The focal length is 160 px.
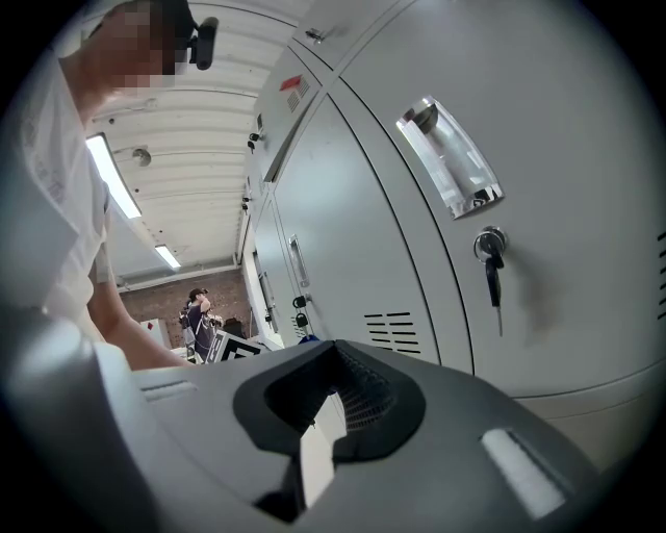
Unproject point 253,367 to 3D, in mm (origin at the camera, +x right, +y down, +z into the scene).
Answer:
(-40, 50, 63)

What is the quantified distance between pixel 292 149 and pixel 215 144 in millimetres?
1922

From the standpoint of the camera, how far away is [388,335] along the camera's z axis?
0.168m

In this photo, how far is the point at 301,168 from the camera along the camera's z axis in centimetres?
24.9

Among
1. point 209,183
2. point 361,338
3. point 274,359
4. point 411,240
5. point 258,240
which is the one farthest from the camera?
point 209,183

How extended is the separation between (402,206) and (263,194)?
0.447 m

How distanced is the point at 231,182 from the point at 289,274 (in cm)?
241.5

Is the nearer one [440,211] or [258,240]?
[440,211]

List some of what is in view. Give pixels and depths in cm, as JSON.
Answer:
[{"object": "handle", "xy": [450, 157], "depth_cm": 9.0}]

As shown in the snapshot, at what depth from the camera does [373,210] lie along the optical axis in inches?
6.18

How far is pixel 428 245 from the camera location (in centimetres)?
12.0

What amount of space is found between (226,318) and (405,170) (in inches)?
191.22

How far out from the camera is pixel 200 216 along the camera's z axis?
2181 mm

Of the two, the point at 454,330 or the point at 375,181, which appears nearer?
the point at 454,330

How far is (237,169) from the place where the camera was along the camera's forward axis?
5.657ft

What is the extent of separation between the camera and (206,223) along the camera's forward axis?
2.445m

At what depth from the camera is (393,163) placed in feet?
0.418

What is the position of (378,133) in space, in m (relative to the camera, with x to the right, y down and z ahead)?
(0.043, -0.134, 0.130)
